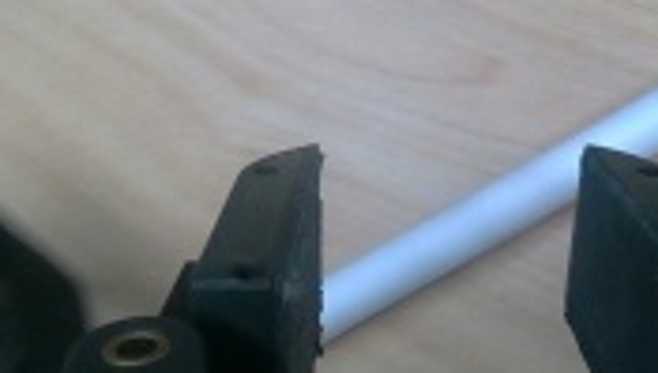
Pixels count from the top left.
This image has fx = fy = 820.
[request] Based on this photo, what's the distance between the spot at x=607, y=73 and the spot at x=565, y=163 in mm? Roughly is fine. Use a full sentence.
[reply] The actual distance between the spot at x=607, y=73 and the spot at x=565, y=163 is close to 31 millimetres.
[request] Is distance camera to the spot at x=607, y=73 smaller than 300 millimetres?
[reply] Yep.
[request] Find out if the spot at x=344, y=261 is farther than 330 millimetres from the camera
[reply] Nope.
